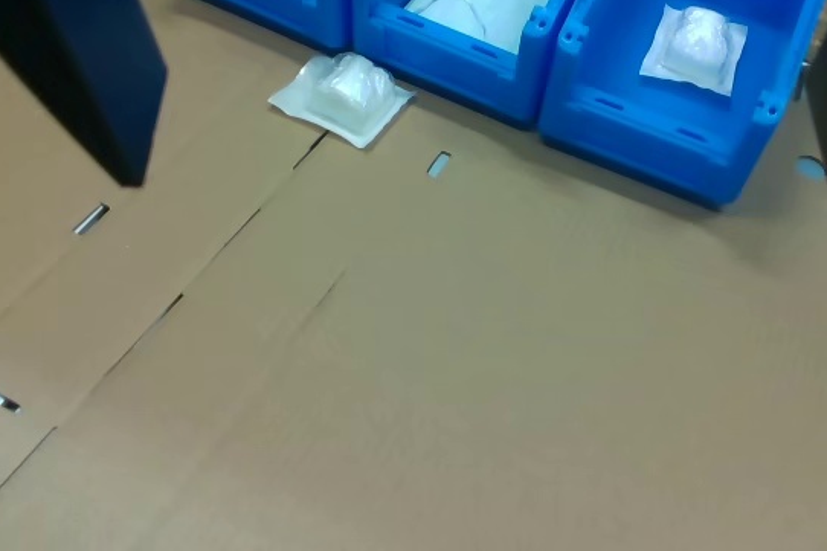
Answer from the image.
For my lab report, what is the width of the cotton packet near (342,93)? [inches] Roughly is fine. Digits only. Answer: 2
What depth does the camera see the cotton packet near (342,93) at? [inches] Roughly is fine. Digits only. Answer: 26
